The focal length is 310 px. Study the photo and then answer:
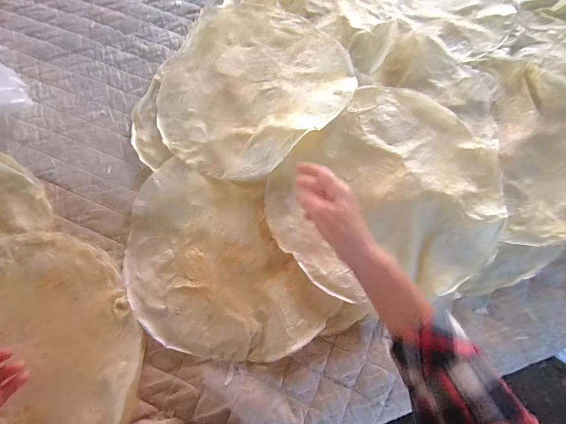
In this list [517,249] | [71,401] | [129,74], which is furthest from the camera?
[129,74]

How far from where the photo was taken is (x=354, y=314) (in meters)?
0.454

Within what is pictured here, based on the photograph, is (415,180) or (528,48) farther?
(528,48)

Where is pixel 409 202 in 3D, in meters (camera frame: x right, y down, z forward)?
(0.193, -0.014, 0.474)

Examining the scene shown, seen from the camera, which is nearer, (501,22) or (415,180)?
(415,180)

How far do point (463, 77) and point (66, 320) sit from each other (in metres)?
0.763

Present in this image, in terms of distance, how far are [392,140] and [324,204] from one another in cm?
23.4

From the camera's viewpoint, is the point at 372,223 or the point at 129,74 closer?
the point at 372,223

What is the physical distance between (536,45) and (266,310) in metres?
0.704

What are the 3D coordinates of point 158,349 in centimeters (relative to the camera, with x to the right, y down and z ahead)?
(-17.9, 19.8, 44.6)

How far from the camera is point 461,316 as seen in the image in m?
0.466

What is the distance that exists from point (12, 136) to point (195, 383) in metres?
0.560

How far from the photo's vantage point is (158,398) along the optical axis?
1.406ft

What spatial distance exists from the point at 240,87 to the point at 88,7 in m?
0.411

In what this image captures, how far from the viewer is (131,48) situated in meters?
0.641

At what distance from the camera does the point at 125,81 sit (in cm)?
61.5

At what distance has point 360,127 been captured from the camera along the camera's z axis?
516 millimetres

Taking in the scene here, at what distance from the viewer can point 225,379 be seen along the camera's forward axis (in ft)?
1.416

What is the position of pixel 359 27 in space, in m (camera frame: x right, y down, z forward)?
(0.145, -0.349, 0.585)

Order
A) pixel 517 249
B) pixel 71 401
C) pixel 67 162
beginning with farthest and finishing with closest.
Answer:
1. pixel 67 162
2. pixel 517 249
3. pixel 71 401

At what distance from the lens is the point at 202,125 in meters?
0.552

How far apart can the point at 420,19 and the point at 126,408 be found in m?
0.835

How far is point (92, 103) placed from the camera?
603 millimetres
